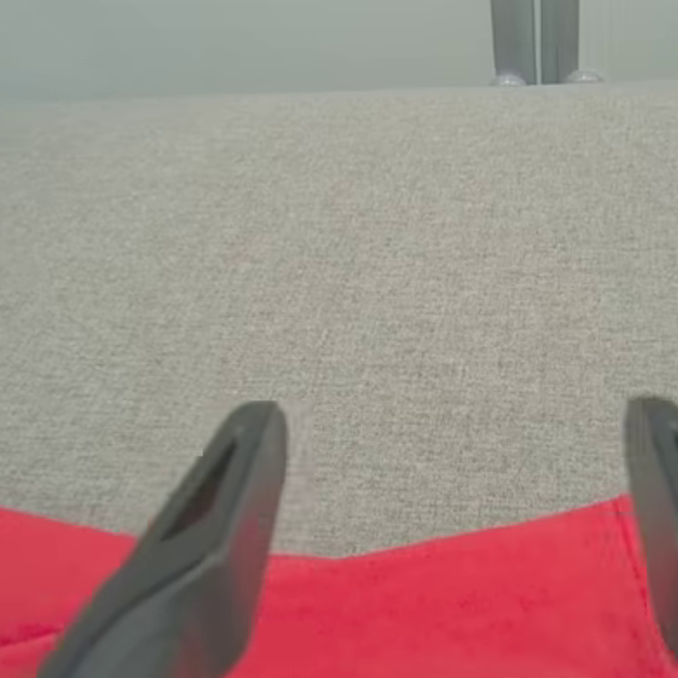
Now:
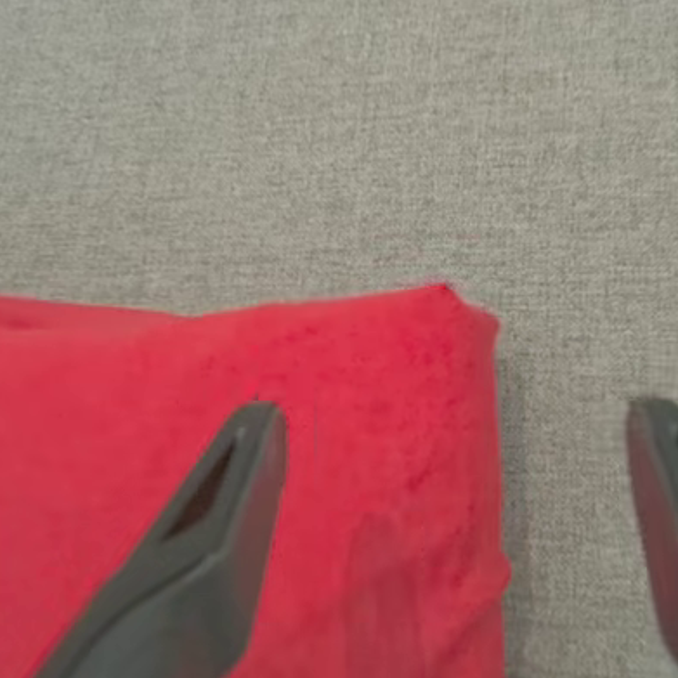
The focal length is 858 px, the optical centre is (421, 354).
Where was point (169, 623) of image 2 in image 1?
on the gripper
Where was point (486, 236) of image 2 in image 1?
[396, 471]
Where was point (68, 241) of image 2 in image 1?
[64, 451]
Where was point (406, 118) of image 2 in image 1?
[346, 387]
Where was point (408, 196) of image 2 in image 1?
[340, 439]
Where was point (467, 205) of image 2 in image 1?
[384, 449]
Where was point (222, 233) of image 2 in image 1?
[192, 454]
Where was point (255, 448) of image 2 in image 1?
on the gripper
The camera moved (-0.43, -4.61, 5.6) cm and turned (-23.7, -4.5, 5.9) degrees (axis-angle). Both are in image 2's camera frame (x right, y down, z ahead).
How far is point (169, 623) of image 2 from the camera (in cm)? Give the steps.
Same point in image 1: it moves with the camera, so can't triangulate
Depth ~ 7.7 cm
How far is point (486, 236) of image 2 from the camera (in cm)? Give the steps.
Same point in image 1: (396, 471)
Lens distortion: small
Corrected for the turn = (396, 471) rotated by (23.7, 4.5, -5.9) degrees = (458, 108)
Disparity in y = 108 - 236 = -128 px
Pixels from centre = 108 - 354 = -246 px
Depth = (focal length * move down - pixels from centre * move ahead) / disparity = (858 * (-4.61) - (-246) * 5.6) / (-128) = (-3955.38 - (-1377.6)) / (-128) = -2577.78 / (-128) = 20.1 cm
